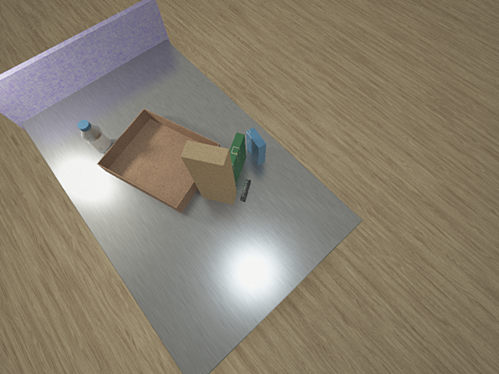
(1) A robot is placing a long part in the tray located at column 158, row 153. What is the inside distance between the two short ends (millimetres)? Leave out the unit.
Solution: 266
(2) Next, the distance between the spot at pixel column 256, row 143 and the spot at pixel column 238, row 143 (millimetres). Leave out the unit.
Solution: 50
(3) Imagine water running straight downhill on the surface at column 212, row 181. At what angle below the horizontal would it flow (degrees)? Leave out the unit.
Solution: 90
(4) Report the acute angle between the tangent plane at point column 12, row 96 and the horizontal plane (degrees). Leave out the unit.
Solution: 90
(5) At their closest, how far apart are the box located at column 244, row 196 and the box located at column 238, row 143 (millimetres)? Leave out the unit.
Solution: 24
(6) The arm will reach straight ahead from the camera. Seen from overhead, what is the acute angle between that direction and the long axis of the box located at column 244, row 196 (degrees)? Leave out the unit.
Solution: 18
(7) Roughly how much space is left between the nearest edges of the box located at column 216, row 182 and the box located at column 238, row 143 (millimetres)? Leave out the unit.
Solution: 18
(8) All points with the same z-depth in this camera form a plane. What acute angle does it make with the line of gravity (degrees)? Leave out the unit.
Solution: 68
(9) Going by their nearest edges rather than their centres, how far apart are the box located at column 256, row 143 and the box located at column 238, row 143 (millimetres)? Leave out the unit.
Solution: 15
